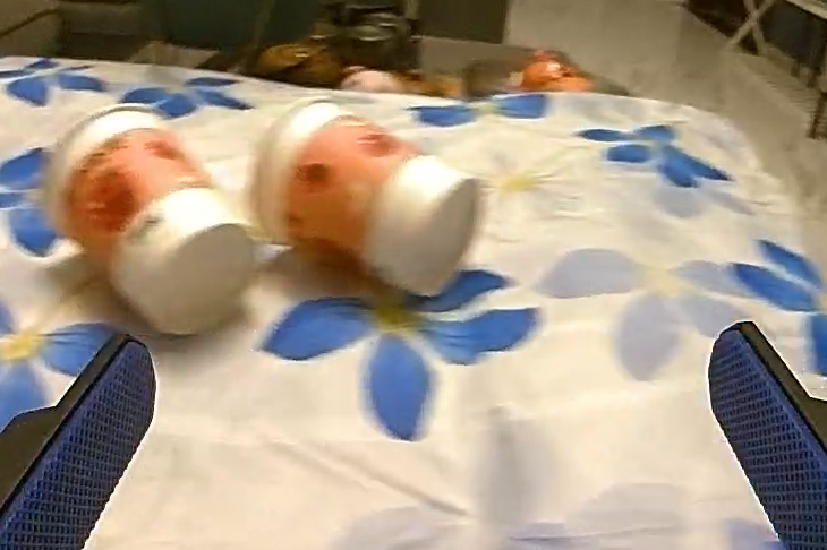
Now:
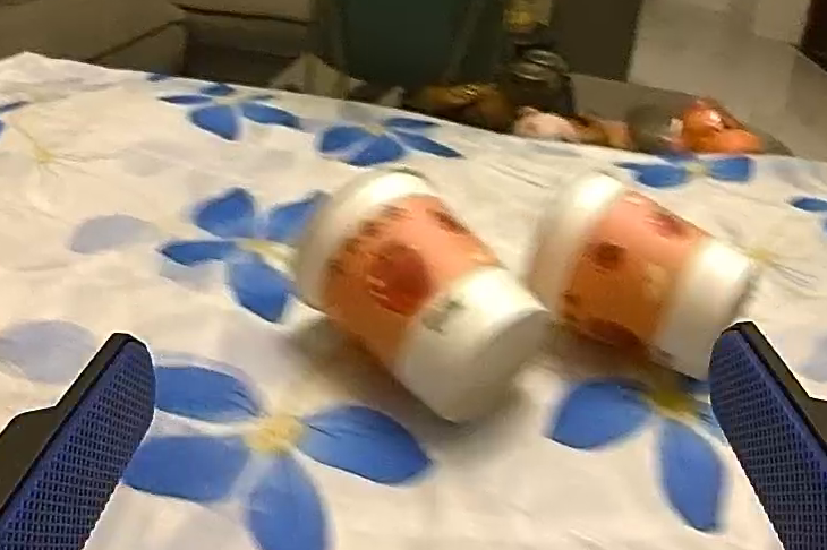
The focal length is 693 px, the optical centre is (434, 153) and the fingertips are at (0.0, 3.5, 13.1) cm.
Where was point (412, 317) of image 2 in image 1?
[120, 234]
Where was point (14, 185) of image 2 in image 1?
out of view
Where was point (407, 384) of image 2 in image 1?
[129, 299]
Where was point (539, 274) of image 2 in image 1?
[261, 197]
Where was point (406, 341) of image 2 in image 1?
[118, 257]
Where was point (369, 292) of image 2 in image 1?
[91, 216]
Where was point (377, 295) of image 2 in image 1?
[96, 218]
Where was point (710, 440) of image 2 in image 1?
[423, 353]
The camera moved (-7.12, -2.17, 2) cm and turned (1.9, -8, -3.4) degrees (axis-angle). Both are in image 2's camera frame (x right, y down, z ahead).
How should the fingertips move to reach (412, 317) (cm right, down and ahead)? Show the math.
Match in image 1: (120, 234)
Lens distortion: too large to triangulate
Estimated depth ≈ 21.5 cm
Right of the camera = (x - centre x) * depth / focal length = (412 - 434) * 21.5 / 693 = -0.7 cm
Down from the camera = (y - centre y) * depth / focal length = (317 - 153) * 21.5 / 693 = 5.1 cm
From the fingertips = (right, down, depth) - fingertips = (-0.7, 5.1, 21.5) - (0.0, 3.5, 13.1) = (-0.7, 1.6, 8.4) cm
Between the fingers? no
